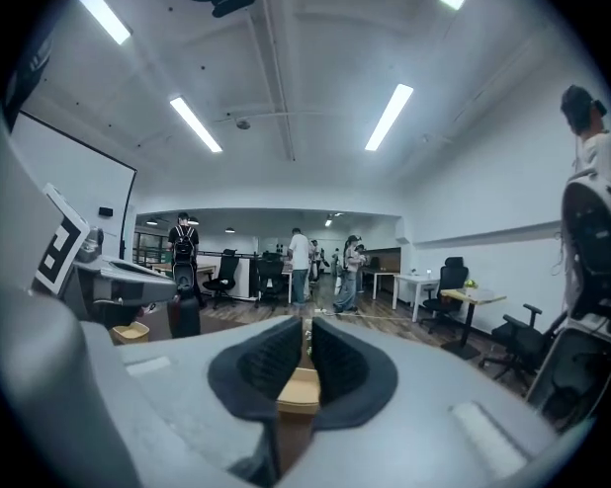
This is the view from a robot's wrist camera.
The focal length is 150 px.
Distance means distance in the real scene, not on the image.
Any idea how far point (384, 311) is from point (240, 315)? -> Roughly 109.3 inches.
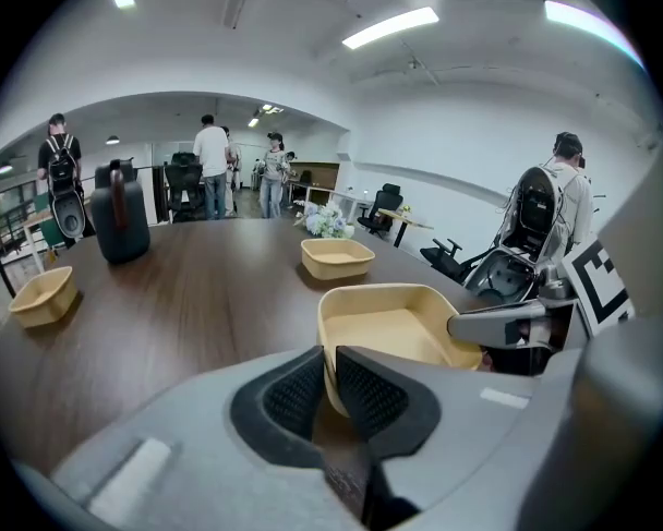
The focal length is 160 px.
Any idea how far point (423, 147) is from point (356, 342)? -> Roughly 121.2 inches.
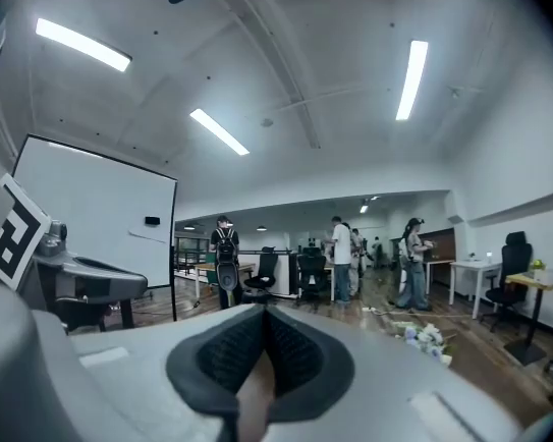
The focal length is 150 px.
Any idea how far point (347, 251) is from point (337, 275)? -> Roughly 20.2 inches.
